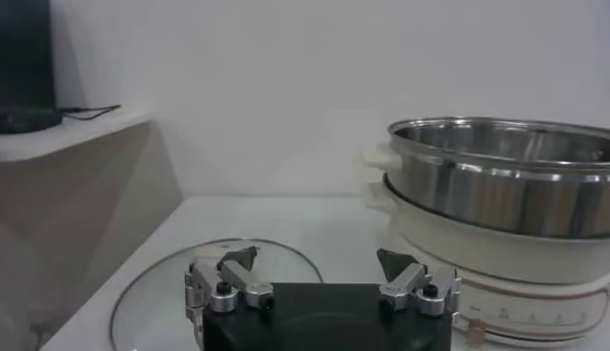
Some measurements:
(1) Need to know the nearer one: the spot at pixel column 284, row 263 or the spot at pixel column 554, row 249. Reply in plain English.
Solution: The spot at pixel column 554, row 249 is in front.
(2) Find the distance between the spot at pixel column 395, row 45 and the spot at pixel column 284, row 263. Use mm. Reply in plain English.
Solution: Approximately 499 mm.
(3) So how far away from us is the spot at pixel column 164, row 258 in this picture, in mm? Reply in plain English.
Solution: I'd estimate 539 mm.
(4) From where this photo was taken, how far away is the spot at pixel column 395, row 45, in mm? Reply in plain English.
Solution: The spot at pixel column 395, row 45 sits about 663 mm away.
